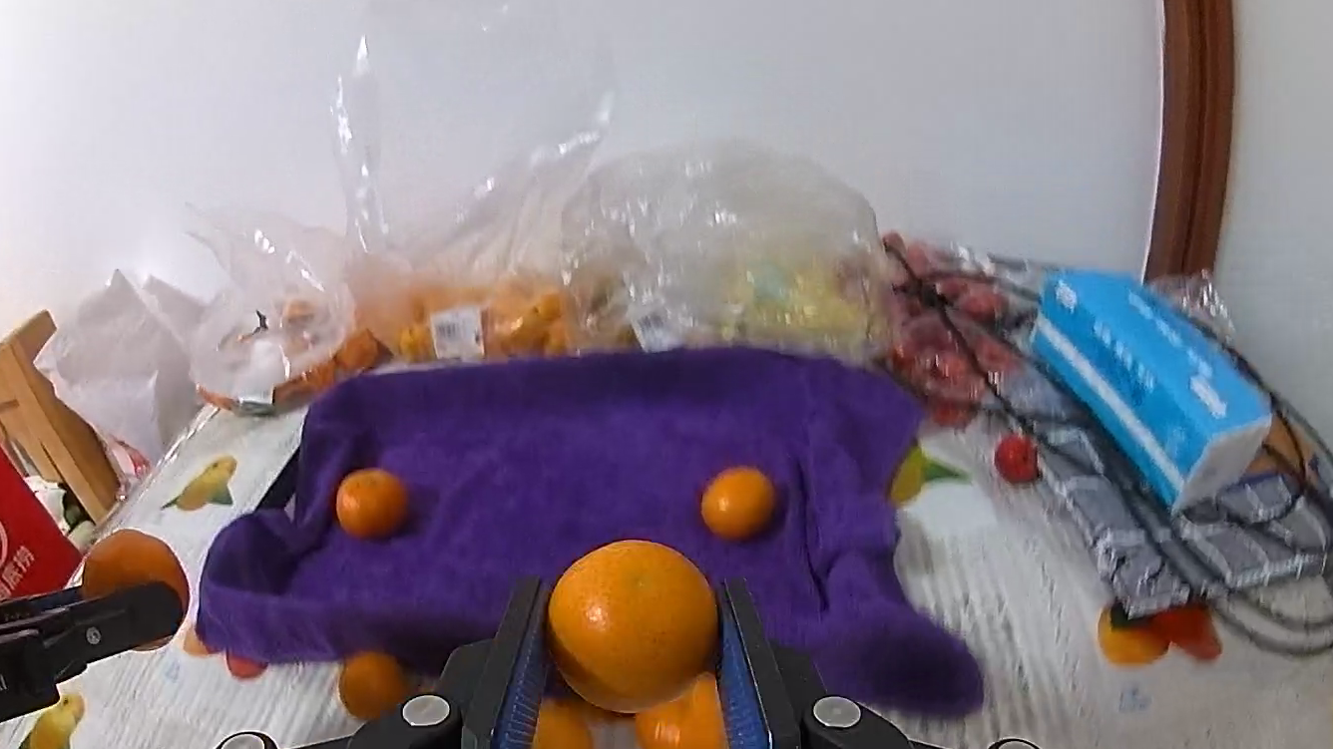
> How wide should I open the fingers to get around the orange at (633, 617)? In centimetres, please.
2.9 centimetres
